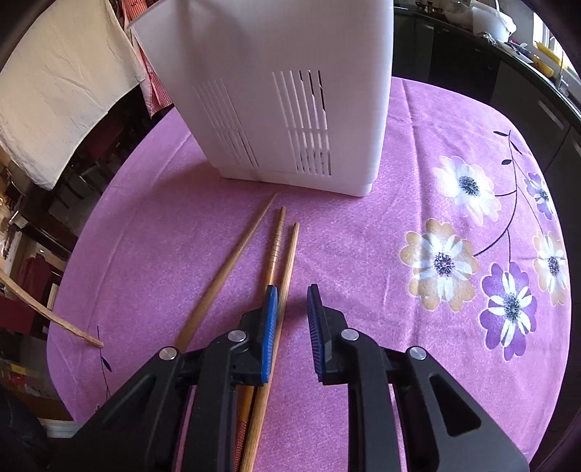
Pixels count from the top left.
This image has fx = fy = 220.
Looking through the camera, the pink floral tablecloth at x=418, y=189 is about 0.151 metres away.
The scene depth at the white slotted plastic holder at x=269, y=84 is 0.091 metres.
The pink floral tablecloth at x=418, y=189 and the white slotted plastic holder at x=269, y=84 are 0.132 metres apart.
The camera sees point x=342, y=157 at a depth of 0.125 metres.
Out of point x=186, y=119 and point x=443, y=100, closest to the camera is point x=186, y=119.
Measured from the camera, point x=137, y=302 is 0.151 metres away.
